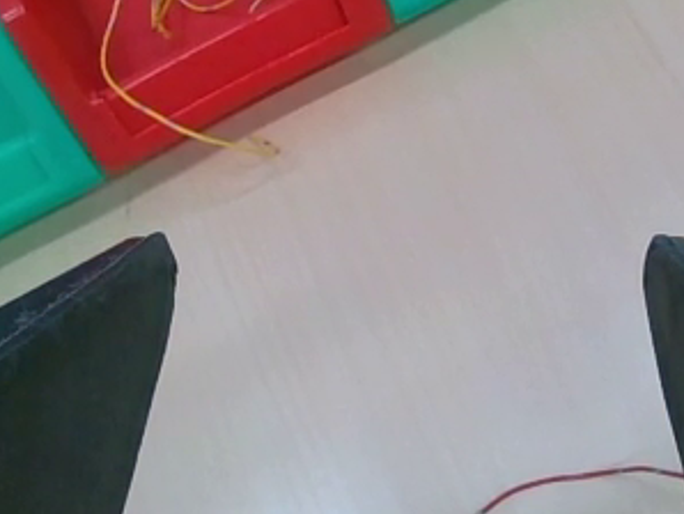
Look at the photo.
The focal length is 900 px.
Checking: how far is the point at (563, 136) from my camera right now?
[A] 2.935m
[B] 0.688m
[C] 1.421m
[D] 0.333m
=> D
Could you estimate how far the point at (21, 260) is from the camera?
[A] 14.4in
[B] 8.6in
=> A
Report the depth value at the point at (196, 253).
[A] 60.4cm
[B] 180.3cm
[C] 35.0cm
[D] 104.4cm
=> C
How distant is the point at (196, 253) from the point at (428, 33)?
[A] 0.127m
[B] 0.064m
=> A
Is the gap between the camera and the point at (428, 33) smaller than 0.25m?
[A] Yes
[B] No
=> B
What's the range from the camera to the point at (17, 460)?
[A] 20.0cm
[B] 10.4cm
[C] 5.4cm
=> B
